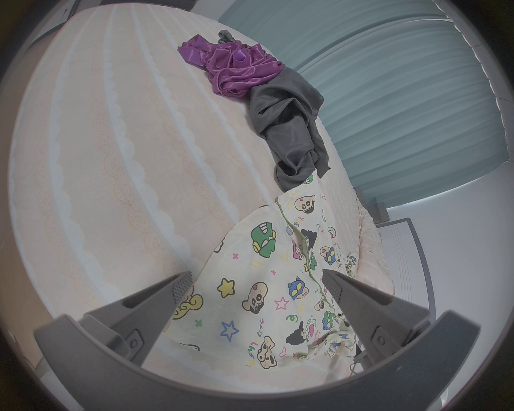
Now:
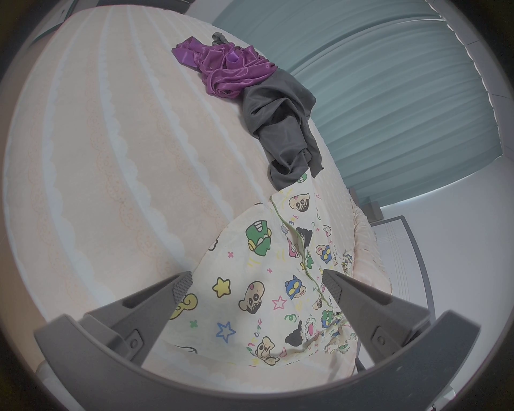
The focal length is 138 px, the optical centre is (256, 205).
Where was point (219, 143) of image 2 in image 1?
[225, 144]
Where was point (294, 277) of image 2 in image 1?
[297, 278]
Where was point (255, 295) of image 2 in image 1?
[258, 295]
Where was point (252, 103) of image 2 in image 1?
[259, 103]
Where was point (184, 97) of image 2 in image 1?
[190, 97]
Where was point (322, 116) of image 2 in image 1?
[329, 114]
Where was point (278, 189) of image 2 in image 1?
[284, 190]
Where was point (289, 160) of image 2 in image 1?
[295, 161]
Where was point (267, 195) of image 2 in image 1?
[272, 197]
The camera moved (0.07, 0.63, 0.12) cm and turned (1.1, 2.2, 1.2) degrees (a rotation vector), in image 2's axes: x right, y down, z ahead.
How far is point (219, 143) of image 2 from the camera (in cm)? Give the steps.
Same point in image 1: (225, 144)
Lens distortion: too large to triangulate
Depth by eye: about 19.6 cm
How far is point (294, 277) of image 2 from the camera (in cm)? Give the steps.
Same point in image 1: (297, 278)
Lens distortion: too large to triangulate
Depth by eye: about 21.1 cm
